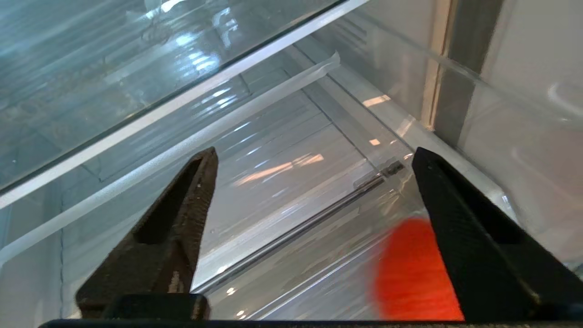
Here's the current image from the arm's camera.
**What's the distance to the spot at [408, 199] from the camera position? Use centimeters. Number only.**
32.2

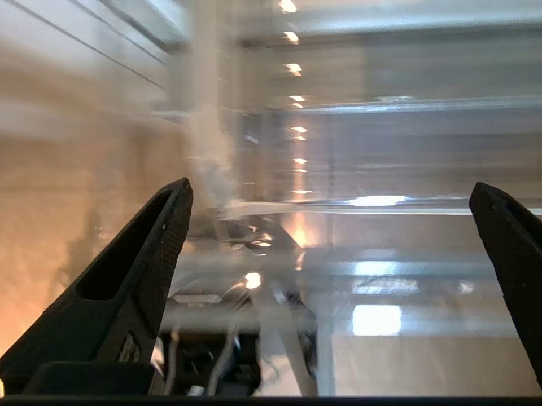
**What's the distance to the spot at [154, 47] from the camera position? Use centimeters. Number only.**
35.4

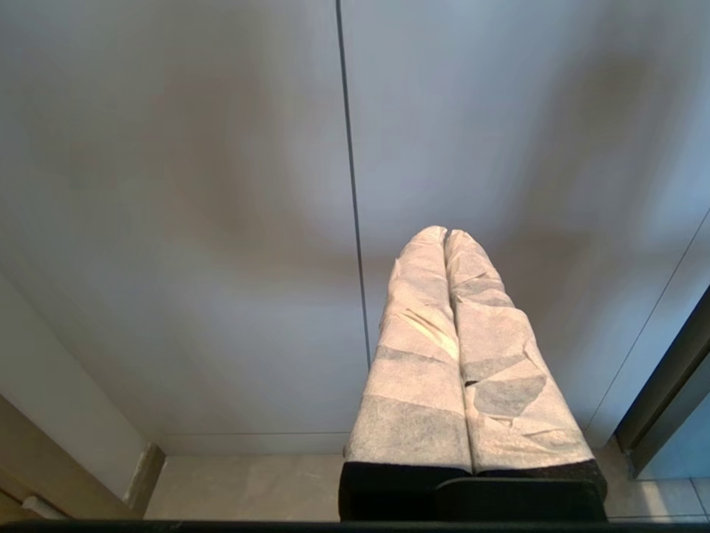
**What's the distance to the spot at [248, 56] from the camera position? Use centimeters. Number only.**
47.1

